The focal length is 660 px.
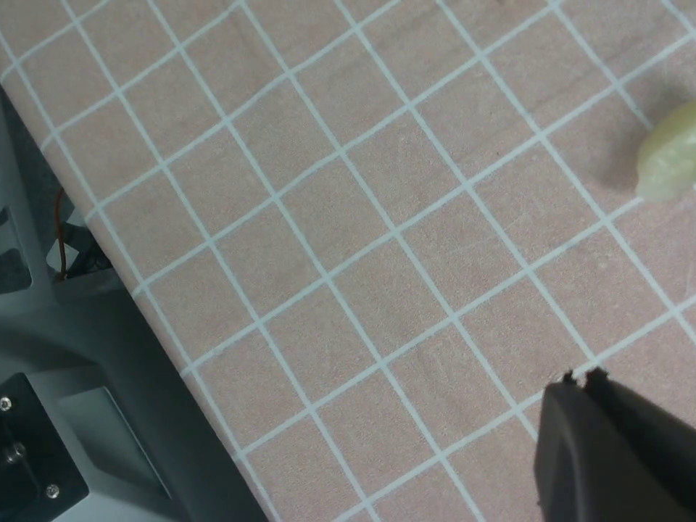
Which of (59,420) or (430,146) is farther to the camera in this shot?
(59,420)

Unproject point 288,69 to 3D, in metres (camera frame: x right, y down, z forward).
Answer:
(-0.031, -0.099, 0.341)

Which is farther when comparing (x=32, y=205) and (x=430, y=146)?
(x=32, y=205)

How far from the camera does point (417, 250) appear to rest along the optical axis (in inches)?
12.49

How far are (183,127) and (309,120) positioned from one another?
68mm

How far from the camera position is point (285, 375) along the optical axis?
0.318 m

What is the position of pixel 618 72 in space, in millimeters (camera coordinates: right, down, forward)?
(126, -88, 314)

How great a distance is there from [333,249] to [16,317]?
1.153 ft

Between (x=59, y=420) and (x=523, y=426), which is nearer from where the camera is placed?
(x=523, y=426)

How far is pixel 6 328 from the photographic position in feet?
1.720

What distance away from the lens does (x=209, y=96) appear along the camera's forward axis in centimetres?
34.6

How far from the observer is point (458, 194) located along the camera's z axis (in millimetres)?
318

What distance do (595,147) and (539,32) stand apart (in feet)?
0.205

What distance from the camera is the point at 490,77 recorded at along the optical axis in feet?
1.062

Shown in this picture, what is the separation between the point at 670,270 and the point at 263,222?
0.189 metres

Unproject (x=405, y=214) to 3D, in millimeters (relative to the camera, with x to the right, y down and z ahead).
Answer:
(28, -22, 321)

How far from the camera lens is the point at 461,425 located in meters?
0.303

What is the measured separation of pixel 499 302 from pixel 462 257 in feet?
0.089

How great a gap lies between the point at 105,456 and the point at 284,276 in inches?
9.77

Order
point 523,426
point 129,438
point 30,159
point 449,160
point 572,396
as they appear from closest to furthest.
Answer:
point 572,396
point 523,426
point 449,160
point 30,159
point 129,438

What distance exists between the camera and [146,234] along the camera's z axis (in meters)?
0.339

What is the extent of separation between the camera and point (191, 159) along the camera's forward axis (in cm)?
34.2

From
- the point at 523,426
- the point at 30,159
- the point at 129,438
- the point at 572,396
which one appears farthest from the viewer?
the point at 129,438
